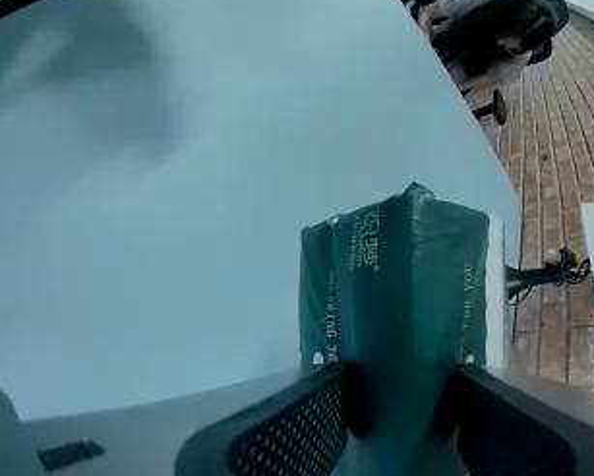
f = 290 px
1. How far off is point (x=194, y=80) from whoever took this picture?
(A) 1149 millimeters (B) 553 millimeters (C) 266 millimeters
(C) 266 millimeters
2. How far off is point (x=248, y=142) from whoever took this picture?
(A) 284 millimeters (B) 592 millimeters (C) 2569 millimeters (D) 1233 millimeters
(A) 284 millimeters
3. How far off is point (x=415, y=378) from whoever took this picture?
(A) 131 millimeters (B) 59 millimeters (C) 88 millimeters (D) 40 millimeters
(C) 88 millimeters
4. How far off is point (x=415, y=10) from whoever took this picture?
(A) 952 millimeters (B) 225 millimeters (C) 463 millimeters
(A) 952 millimeters
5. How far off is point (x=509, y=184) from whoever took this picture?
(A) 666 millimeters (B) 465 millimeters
(A) 666 millimeters
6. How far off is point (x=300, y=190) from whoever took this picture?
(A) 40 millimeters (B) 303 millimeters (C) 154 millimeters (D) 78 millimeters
(B) 303 millimeters
